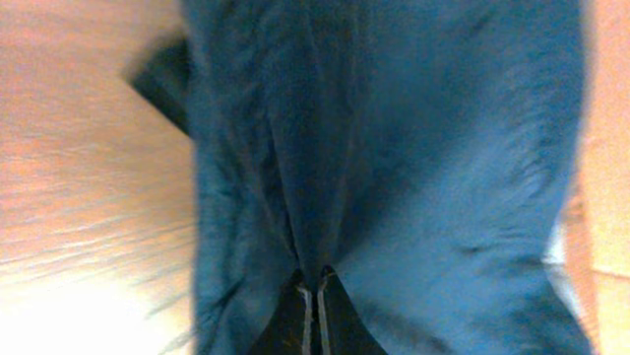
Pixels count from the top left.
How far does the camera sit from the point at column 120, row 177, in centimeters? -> The point at column 120, row 177 has a depth from the camera of 19.5 cm.
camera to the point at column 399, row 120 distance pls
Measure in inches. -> From the lens, the point at column 399, row 120 is about 9.9 in away.
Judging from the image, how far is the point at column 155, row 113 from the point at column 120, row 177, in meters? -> The 3D distance between the point at column 155, row 113 and the point at column 120, row 177 comes to 0.044 m.
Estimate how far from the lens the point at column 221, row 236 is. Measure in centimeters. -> The point at column 221, row 236 sits 20.9 cm from the camera.
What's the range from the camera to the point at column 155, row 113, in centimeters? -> Measured from the camera, the point at column 155, row 113 is 20.3 cm away.
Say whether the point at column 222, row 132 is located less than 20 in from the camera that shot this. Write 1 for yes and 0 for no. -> 1
